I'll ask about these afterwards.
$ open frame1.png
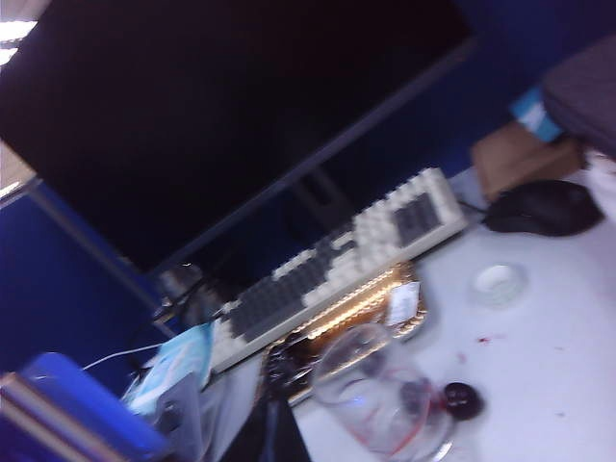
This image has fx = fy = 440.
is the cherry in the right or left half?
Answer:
right
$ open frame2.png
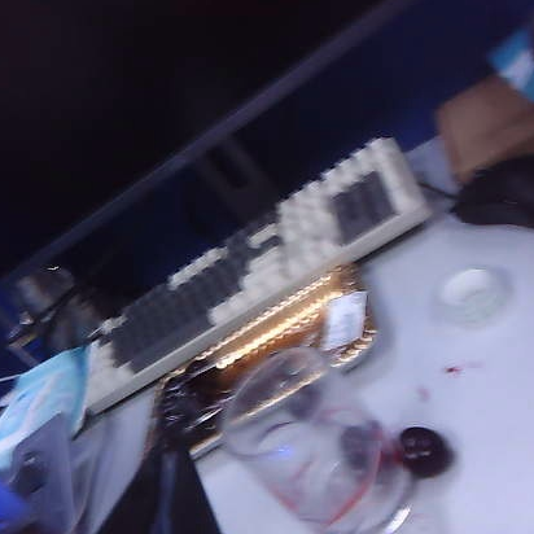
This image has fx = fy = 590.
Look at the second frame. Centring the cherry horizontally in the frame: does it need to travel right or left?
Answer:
left
